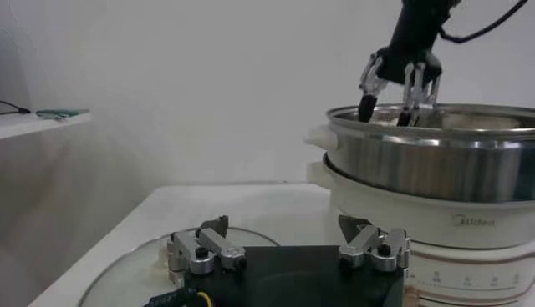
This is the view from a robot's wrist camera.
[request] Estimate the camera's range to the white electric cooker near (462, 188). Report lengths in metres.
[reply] roughly 0.270 m
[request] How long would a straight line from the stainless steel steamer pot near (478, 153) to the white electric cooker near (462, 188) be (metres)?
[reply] roughly 0.037 m
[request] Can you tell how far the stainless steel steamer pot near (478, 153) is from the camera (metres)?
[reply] roughly 0.258 m
